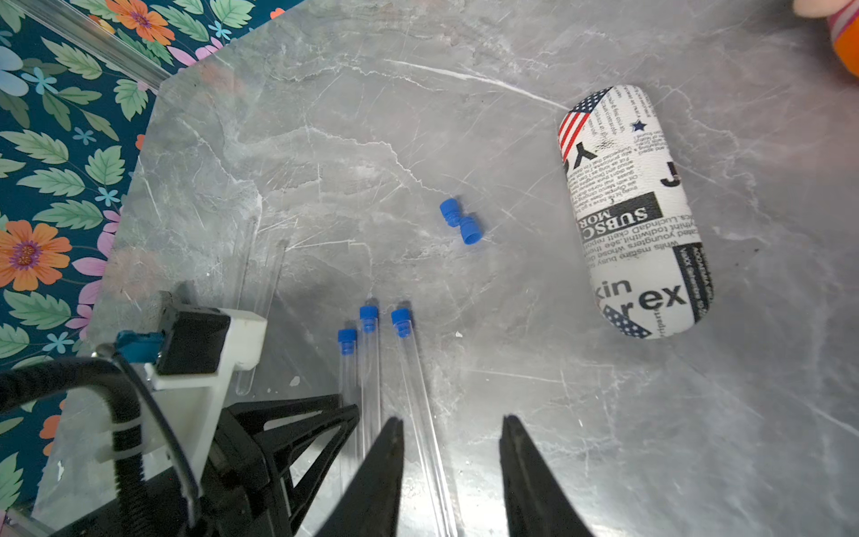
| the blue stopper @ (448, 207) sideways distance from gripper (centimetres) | right 0.4 |
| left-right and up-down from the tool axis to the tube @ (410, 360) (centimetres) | left 2.8 / down 9.0 |
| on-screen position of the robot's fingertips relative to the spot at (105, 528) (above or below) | above |
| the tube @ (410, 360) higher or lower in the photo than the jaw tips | higher |
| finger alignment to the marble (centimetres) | left 8.9 / up 7.9 |
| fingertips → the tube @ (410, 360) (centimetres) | 15.6 |
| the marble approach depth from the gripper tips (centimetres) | 32.0 |
